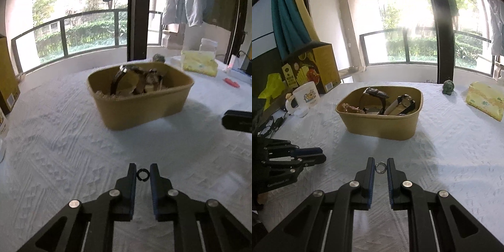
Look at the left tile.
point-to-point distance the spot at x=146, y=29–the tan box at x=143, y=107: 482 mm.
point-to-point distance the spot at x=168, y=222–the spot at x=109, y=181: 77 mm.
point-to-point distance the spot at x=152, y=101–the spot at x=134, y=87: 107 mm.
point-to-point distance the spot at x=144, y=60–the spot at x=109, y=165: 400 mm.
farther-by the spot at x=144, y=60 vs the spot at x=152, y=101: 258 mm.
the tan box at x=143, y=107 distance from lens: 170 mm.
distant one of the spot at x=168, y=222, the spot at x=109, y=165: The spot at x=109, y=165.
camera-nearest of the spot at x=134, y=87 and the spot at x=109, y=181: The spot at x=109, y=181.
